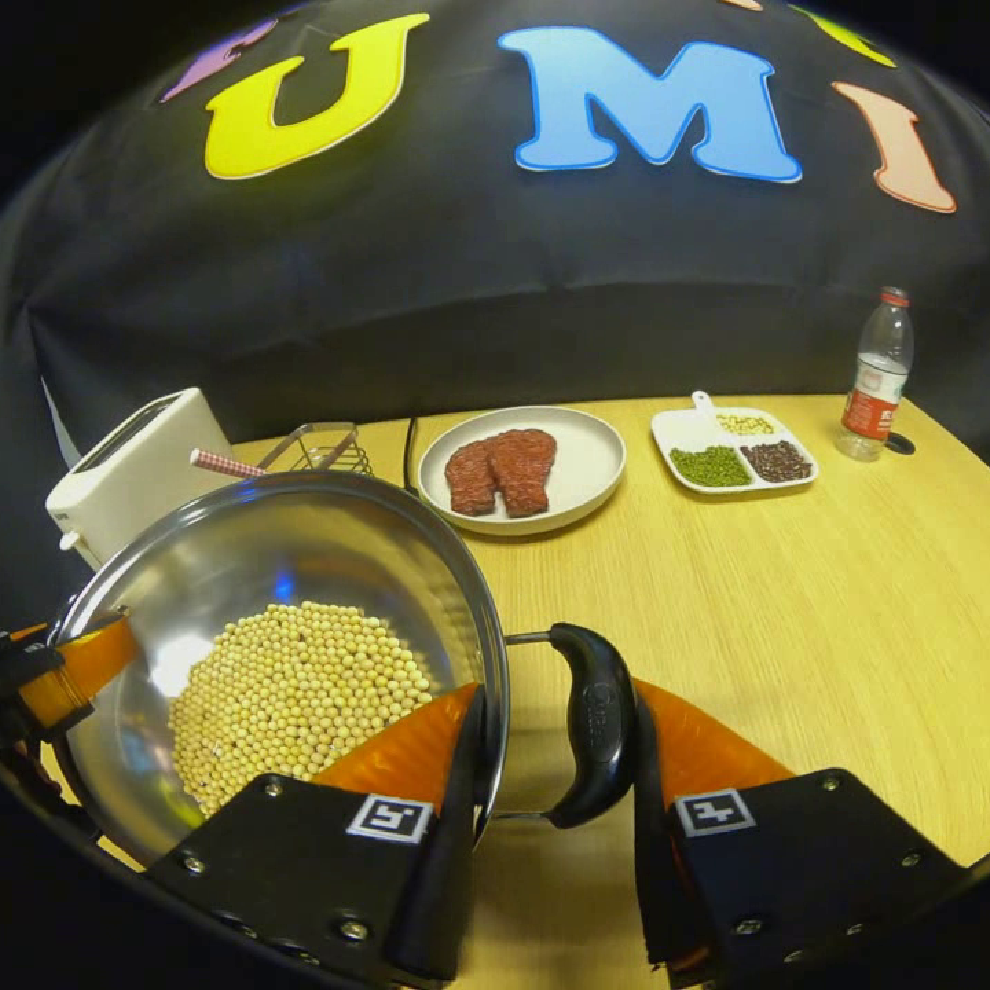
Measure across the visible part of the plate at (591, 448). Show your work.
Real span ≈ 20.1 cm
Edges: (418, 470), (622, 470)
Span in pixels = 622 − 418 = 204 px
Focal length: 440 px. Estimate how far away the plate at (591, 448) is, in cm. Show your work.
Depth = focal length × real span / span in pixels = 440 × 20.1 / 204 = 43.4 cm
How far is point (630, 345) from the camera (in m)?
0.512
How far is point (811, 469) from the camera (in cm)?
39.4
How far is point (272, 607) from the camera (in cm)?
22.6
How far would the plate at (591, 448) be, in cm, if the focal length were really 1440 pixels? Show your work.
Depth = focal length × real span / span in pixels = 1440 × 20.1 / 204 = 141.9 cm
